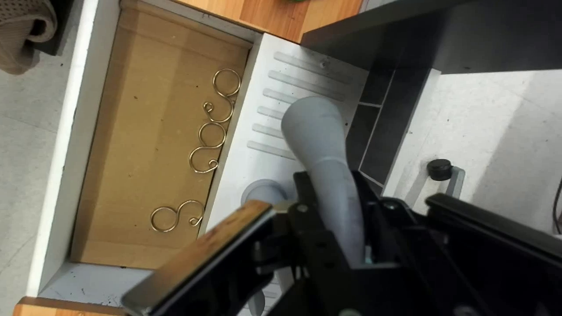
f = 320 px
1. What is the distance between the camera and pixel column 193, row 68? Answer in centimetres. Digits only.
39.7
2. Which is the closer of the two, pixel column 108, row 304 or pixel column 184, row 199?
pixel column 108, row 304
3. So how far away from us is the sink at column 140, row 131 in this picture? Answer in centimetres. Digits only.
40.1
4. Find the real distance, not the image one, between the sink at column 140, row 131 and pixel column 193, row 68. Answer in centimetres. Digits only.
10.2
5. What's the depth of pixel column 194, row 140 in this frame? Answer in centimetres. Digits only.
42.1
